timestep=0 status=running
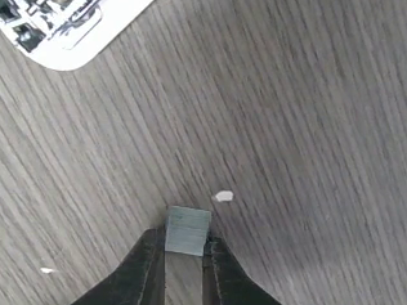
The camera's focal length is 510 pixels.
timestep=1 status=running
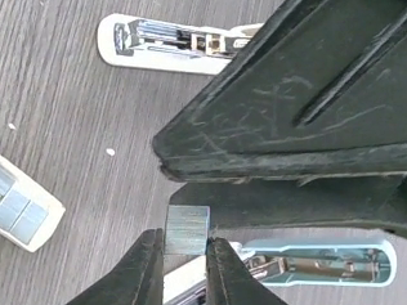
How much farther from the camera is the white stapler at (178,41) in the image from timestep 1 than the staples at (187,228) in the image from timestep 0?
163 millimeters.
